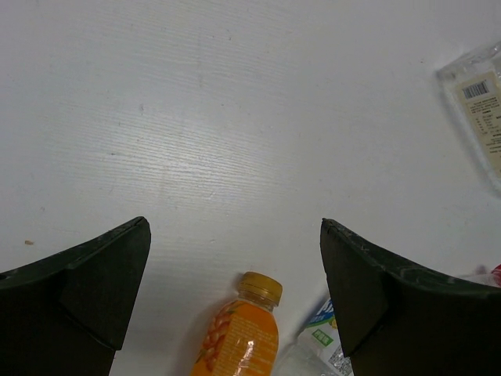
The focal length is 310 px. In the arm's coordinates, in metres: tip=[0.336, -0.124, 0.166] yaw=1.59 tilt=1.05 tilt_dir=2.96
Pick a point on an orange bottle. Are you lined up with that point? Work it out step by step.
Orange bottle: at (240, 342)
Going straight down, the gripper lands at: (188, 227)
Error right in the picture ~ 0.036 m
Error up in the picture ~ -0.092 m
Picture right, in the arm's axes = (cos(yaw), sin(yaw)) = (cos(1.59), sin(1.59)) = (-0.019, 1.000)
Picture up, in the arm's axes = (-sin(yaw), cos(yaw)) = (-1.000, -0.019)
Move = error right * picture right + error up * picture up = 0.036 * (-0.019, 1.000) + (-0.092) * (-1.000, -0.019) = (0.091, 0.038) m
Goal = tip + move = (0.336, -0.124) + (0.091, 0.038) = (0.427, -0.086) m
Length of the move = sqrt(0.091**2 + 0.038**2) = 0.099 m
Lined up (within 0.02 m)? 0.099 >= 0.02, so no
